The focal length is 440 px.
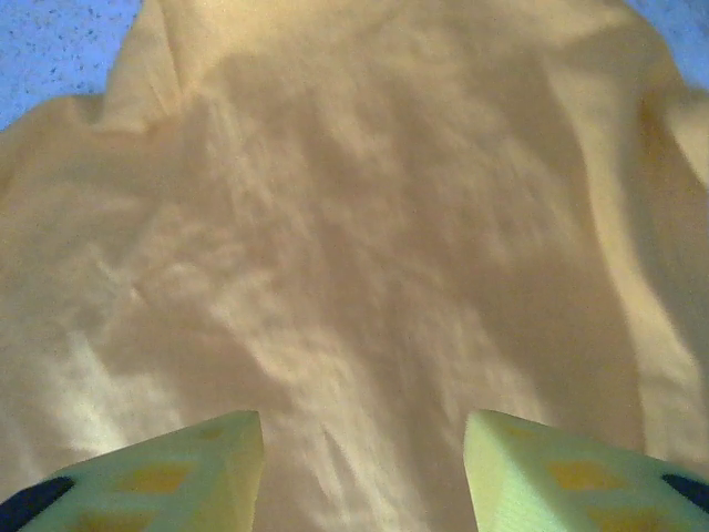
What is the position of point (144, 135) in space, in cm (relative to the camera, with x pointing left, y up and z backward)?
(12.8, 8.1, -25.9)

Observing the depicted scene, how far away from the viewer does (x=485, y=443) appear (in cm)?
7.9

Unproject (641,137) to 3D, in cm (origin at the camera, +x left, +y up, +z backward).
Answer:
(-12.5, 5.8, -18.7)

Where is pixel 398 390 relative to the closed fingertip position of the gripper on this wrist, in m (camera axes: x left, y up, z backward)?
(-0.019, -0.025, -0.120)

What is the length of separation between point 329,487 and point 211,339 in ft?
0.332

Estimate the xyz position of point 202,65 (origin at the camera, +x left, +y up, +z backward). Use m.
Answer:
(0.087, 0.116, -0.244)

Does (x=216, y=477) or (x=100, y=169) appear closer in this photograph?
(x=216, y=477)

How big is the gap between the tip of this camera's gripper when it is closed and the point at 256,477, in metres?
0.024

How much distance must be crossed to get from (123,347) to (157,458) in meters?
0.216

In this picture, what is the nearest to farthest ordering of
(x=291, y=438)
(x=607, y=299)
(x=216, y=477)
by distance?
1. (x=216, y=477)
2. (x=607, y=299)
3. (x=291, y=438)

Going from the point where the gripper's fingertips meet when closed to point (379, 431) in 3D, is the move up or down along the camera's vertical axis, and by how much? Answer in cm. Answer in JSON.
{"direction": "down", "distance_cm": 4.5}

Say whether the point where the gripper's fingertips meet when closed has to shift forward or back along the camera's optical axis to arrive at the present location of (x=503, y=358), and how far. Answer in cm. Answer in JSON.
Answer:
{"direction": "forward", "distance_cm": 10.7}

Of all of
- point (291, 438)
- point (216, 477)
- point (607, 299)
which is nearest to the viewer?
point (216, 477)

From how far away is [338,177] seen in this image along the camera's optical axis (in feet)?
0.739

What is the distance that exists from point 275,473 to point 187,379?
7.1cm

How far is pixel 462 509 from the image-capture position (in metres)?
0.203

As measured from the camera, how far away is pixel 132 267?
0.260 m

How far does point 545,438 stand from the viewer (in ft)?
0.246

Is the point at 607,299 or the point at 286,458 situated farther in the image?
the point at 286,458

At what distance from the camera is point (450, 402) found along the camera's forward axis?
0.677 feet

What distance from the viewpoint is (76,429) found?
0.262 m

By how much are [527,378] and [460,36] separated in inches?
6.56

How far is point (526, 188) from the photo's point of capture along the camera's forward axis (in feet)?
0.655

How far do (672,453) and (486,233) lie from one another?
4.77 inches

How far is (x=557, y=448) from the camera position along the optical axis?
0.072 metres

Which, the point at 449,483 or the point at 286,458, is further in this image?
the point at 286,458

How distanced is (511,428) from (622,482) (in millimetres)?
20
